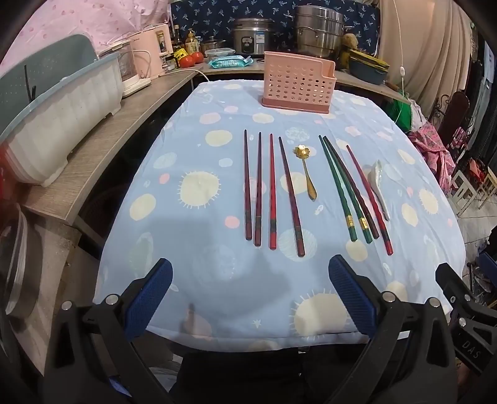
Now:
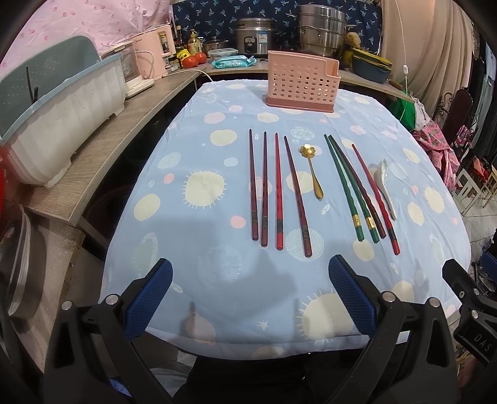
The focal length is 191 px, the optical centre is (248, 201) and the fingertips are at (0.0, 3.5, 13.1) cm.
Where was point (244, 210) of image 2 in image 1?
[238, 210]
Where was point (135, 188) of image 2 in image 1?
[131, 188]
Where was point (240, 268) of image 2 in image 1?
[234, 267]
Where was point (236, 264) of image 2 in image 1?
[230, 264]
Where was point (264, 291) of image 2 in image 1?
[258, 290]
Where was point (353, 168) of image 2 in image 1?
[347, 169]
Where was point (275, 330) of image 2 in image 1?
[269, 328]
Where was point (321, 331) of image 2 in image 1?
[312, 328]
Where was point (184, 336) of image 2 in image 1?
[183, 333]
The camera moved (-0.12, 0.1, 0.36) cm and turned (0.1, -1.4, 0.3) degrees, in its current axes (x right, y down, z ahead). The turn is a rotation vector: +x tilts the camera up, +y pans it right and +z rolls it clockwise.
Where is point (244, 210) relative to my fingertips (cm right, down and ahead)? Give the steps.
In image 1: (238, 210)
Lens distortion: small
Corrected for the turn = (238, 210) rotated by (-0.1, 1.4, -0.3) degrees = (243, 210)
Parallax in x = 243 - 244 = -1 px, too small to triangulate
Estimated depth ≈ 25.3 cm
Right of the camera = (x - centre x) * depth / focal length = (244 - 248) * 25.3 / 191 = -0.5 cm
Down from the camera = (y - centre y) * depth / focal length = (210 - 201) * 25.3 / 191 = 1.2 cm
Offset = (right, down, depth) - fingertips = (-0.5, 1.2, 25.3) - (0.0, 3.5, 13.1) = (-0.5, -2.3, 12.2) cm
Is that point where the fingertips would close? no
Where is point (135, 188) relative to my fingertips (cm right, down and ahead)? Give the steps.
In image 1: (131, 188)
Lens distortion: too large to triangulate
Estimated depth ≈ 28.7 cm
Right of the camera ≈ -19.4 cm
Down from the camera ≈ -2.2 cm
Offset = (right, down, depth) - fingertips = (-19.4, -2.2, 28.7) - (0.0, 3.5, 13.1) = (-19.4, -5.7, 15.6) cm
Is that point where the fingertips would close? no
